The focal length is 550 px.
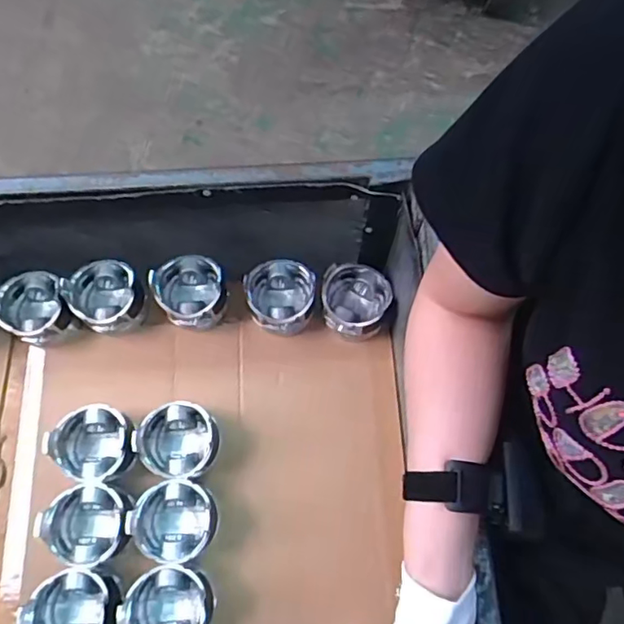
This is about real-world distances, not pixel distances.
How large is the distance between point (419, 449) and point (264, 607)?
33.5 centimetres

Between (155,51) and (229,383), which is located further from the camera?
(155,51)

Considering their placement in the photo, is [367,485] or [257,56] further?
[257,56]

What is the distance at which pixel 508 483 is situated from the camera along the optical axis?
41.2cm

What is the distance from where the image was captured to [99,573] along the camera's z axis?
0.603m

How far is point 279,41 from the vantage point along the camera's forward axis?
4.751 ft

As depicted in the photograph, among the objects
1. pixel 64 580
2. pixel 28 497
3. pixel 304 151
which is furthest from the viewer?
pixel 304 151

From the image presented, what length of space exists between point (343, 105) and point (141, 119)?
1.701 ft

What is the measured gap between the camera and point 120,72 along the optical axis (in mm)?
1384

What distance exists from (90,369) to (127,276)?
0.129m

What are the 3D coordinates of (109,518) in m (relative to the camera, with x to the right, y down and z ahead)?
(-0.237, 0.242, 0.644)

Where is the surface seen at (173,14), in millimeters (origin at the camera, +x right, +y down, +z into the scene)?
(-383, -821, 1518)

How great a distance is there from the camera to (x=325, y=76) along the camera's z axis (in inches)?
57.21

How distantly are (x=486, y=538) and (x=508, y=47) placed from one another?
4.630 feet

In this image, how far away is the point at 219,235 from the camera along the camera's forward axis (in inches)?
26.04

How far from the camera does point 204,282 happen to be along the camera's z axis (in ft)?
2.398

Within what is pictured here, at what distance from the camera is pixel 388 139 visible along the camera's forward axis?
54.26 inches

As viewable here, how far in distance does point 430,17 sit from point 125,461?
1.406 metres

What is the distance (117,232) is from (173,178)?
133mm

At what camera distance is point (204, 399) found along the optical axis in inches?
27.50

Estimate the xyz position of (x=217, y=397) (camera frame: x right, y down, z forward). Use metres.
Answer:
(-0.119, 0.108, 0.697)

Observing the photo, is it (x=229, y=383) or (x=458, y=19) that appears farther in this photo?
(x=458, y=19)

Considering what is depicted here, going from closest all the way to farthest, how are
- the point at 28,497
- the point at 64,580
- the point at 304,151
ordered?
the point at 64,580, the point at 28,497, the point at 304,151
